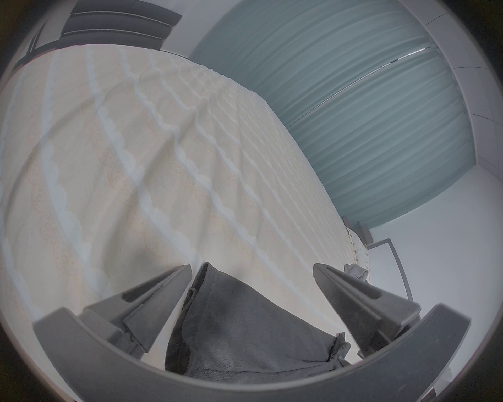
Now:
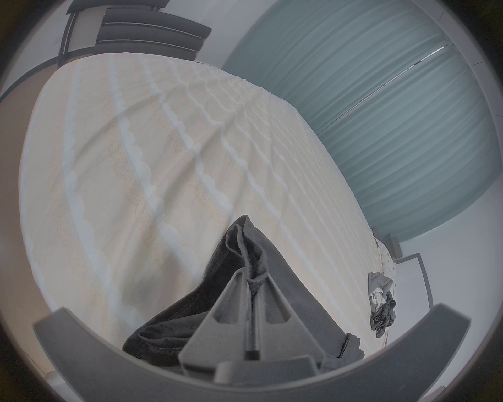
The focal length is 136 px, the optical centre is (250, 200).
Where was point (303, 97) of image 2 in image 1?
[274, 89]
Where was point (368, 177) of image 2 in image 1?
[337, 169]
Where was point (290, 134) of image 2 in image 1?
[261, 132]
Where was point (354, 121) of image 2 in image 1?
[325, 115]
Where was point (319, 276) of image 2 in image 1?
[300, 291]
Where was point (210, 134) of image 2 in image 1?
[159, 146]
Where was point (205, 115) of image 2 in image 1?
[154, 117]
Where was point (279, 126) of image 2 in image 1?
[249, 123]
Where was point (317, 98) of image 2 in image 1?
[288, 91]
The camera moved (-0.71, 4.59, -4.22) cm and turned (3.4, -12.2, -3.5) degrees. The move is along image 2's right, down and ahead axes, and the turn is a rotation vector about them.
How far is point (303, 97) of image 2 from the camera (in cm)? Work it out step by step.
In image 1: (274, 89)
Lens distortion: too large to triangulate
Depth by eye ≈ 118.3 cm
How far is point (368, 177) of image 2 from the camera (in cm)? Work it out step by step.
In image 1: (337, 169)
Lens distortion: too large to triangulate
Depth by eye ≈ 115.9 cm
